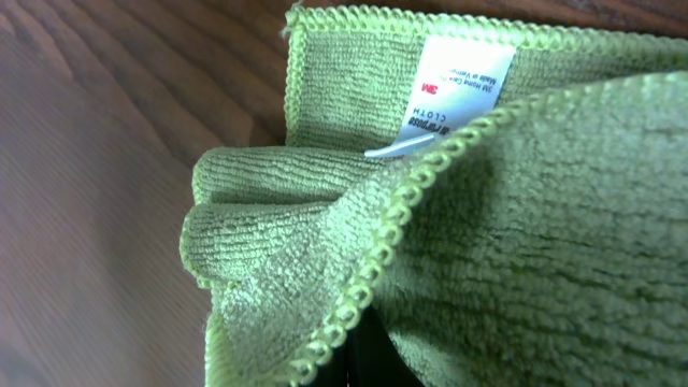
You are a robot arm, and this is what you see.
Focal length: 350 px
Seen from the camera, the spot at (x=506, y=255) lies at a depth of 8 centimetres.
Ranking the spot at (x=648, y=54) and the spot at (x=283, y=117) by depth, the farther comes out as the spot at (x=283, y=117).
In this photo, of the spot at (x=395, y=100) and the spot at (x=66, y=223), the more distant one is the spot at (x=66, y=223).
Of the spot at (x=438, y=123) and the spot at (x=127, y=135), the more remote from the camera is the spot at (x=127, y=135).
